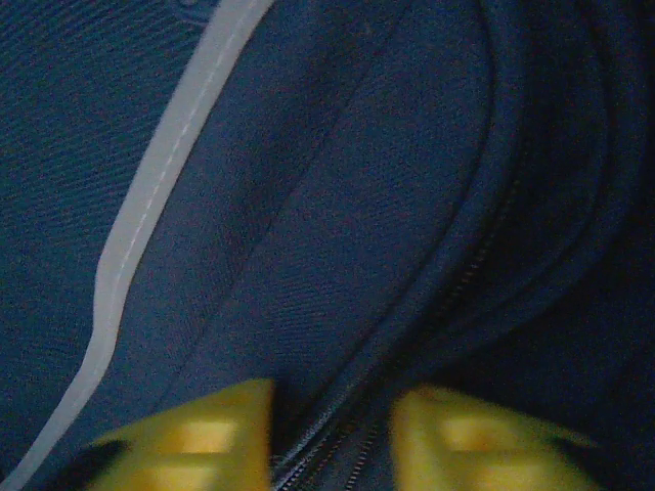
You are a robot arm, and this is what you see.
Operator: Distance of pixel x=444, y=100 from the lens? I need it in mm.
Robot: 78 mm.
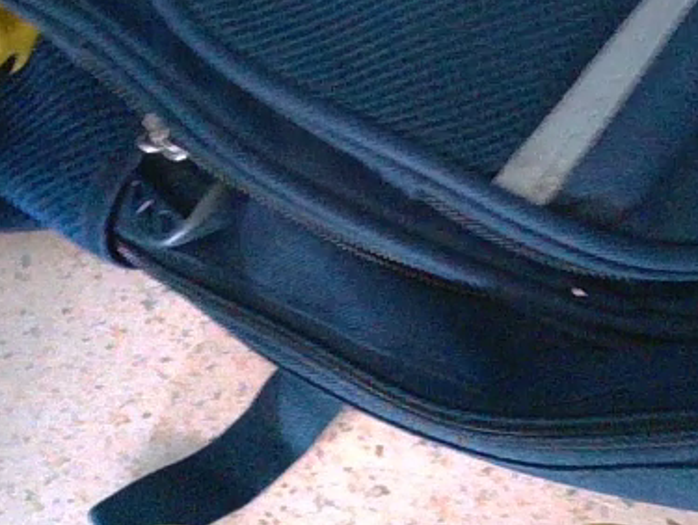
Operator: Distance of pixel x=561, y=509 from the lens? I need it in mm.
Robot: 193 mm.
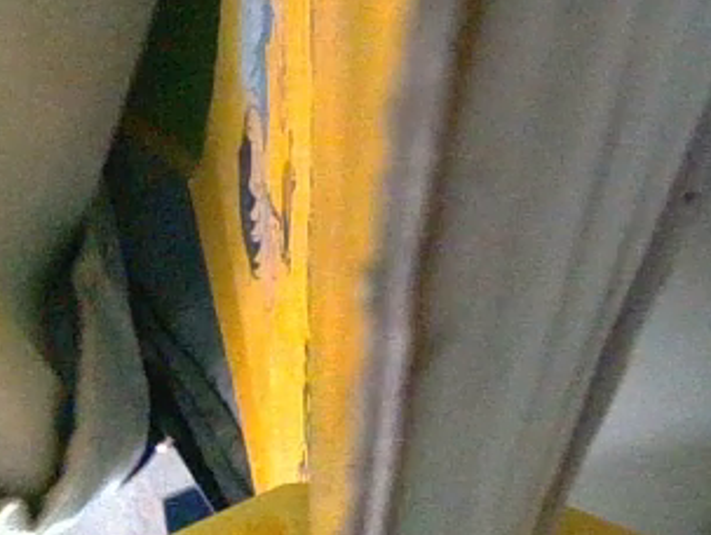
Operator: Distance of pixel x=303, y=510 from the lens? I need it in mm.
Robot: 85 mm.
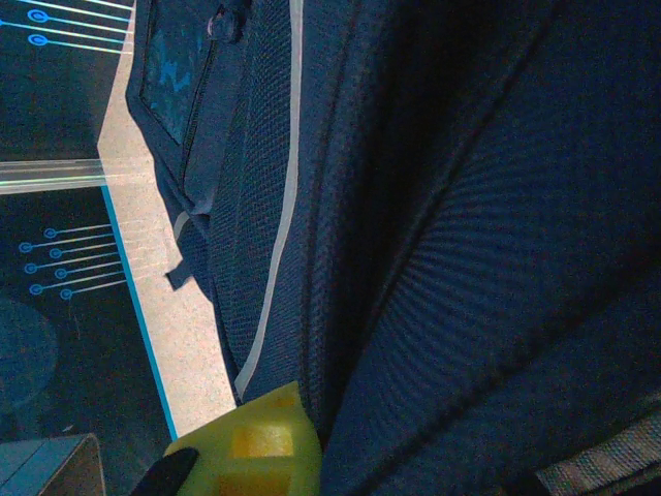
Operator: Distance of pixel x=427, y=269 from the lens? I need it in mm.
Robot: 63 mm.
